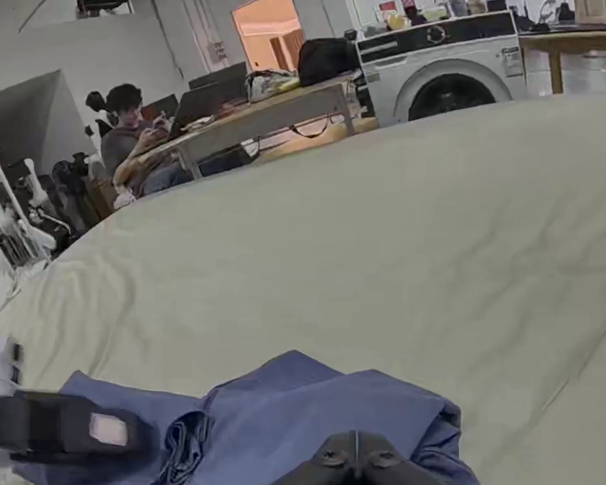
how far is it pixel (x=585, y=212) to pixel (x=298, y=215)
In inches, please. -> Looks like 16.4in.
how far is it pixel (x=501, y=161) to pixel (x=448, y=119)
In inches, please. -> Looks like 16.3in.
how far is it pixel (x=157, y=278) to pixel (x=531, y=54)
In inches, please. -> Looks like 54.2in.
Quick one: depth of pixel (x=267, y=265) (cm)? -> About 47.3cm from the camera.
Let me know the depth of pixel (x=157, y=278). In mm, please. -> It's roughly 578mm from the lens.
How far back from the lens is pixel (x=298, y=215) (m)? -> That's 0.589m.
